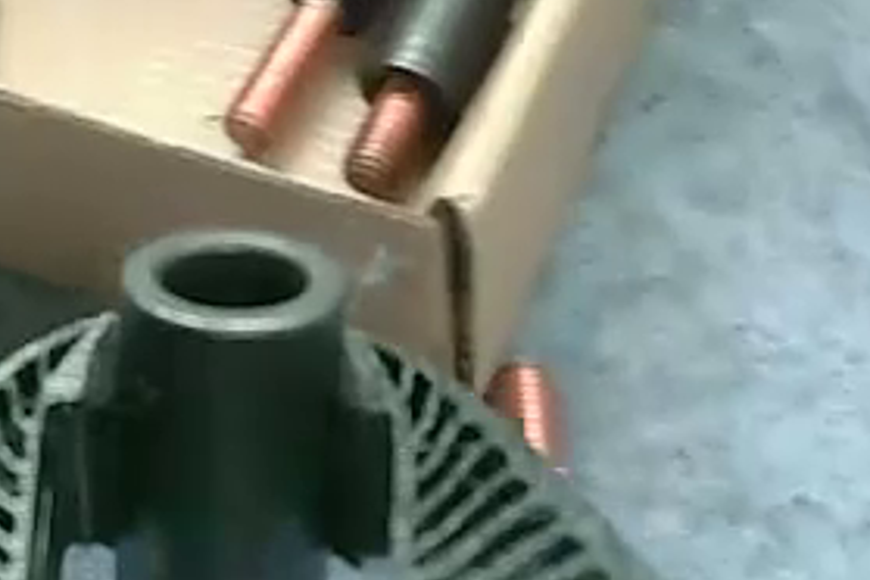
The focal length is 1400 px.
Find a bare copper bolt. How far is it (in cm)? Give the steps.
Pixel: (519, 391)
Edge pixels: (499, 370), (563, 434)
Size in the image = √((563 − 499)² + (434 − 370)²) = 91 px
True size ≈ 1.3 cm
Distance = focal length × true size ÷ size in the image = 1400 × 1.3 ÷ 91 = 20.0 cm
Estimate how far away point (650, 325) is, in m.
0.216
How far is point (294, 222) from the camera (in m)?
0.183
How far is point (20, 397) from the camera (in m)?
0.107
